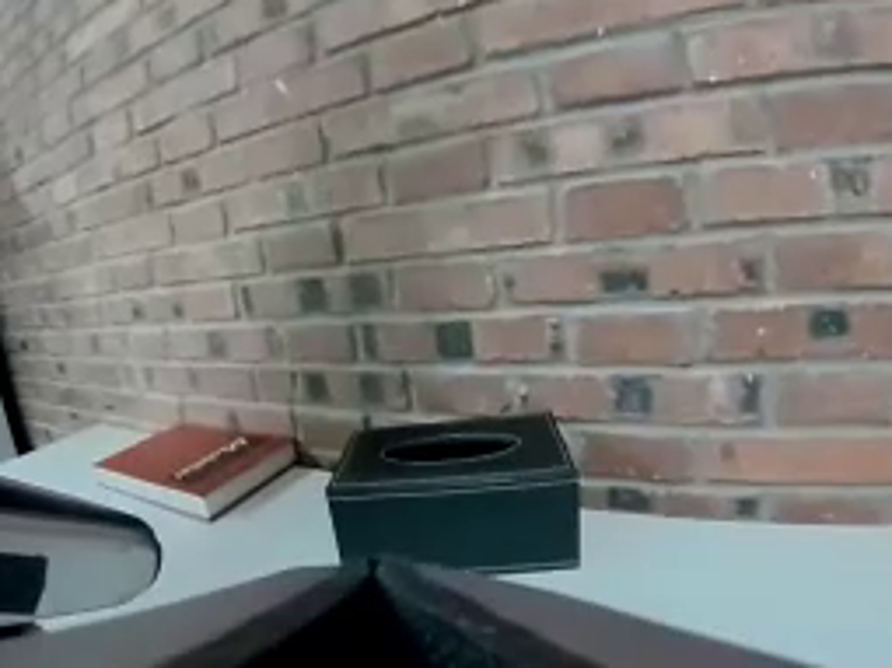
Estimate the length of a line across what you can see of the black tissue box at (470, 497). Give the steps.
Actual span ≈ 19.3 cm
Endpoints: (331, 510), (575, 489)
Apparent span = √((575 − 331)² + (510 − 489)²) = 245 px
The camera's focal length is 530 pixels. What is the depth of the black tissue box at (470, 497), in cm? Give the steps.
Distance from the camera = focal length × actual span ÷ apparent span = 530 × 19.3 ÷ 245 = 41.8 cm
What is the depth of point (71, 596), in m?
0.137
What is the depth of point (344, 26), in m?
0.524
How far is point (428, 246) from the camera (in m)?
0.531
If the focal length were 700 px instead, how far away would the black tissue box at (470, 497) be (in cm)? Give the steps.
Distance from the camera = focal length × actual span ÷ apparent span = 700 × 19.3 ÷ 245 = 55.1 cm
